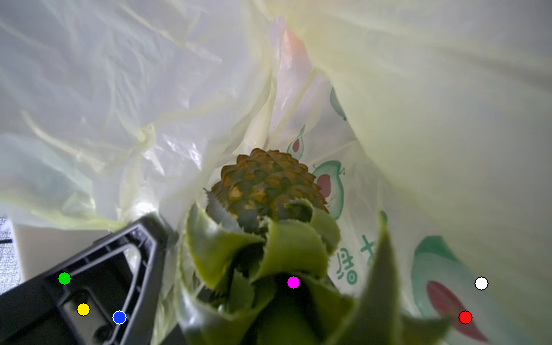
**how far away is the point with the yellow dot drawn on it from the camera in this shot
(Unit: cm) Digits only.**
9.9

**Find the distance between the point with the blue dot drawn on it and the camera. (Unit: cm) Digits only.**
9.4

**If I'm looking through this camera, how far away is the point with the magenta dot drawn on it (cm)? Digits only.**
6.6

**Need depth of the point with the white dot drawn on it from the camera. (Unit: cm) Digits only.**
14.9

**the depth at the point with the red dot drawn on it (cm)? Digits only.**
15.4

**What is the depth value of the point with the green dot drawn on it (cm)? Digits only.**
10.3

